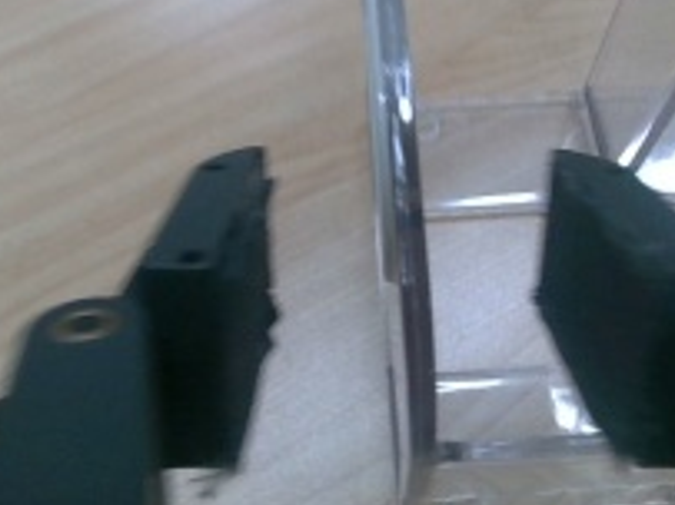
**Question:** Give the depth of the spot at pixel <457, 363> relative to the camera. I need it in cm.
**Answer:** 22.0 centimeters

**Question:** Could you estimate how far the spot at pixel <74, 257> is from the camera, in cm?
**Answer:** 24.5 centimeters

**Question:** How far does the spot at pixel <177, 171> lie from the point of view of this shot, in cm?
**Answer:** 25.7 centimeters

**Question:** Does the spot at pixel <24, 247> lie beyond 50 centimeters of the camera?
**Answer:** no

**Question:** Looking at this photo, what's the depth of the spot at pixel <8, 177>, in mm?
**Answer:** 261 millimeters

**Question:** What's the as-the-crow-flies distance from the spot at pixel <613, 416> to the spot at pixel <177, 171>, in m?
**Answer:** 0.200 meters

